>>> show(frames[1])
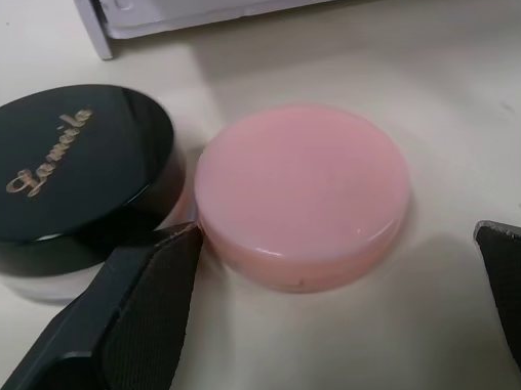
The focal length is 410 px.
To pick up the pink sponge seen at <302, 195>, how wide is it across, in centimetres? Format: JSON {"answer_cm": 4.9}
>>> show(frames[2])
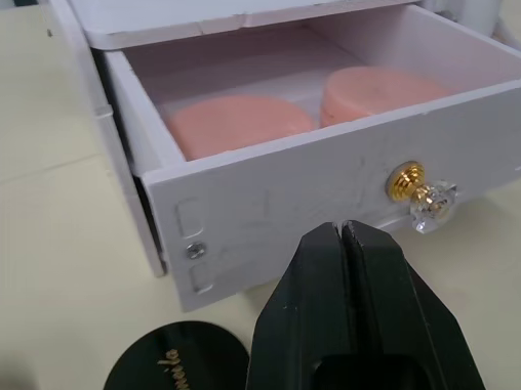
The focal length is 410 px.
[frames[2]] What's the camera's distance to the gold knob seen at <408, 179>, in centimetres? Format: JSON {"answer_cm": 12.7}
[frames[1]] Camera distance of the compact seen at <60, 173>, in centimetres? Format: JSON {"answer_cm": 8.8}
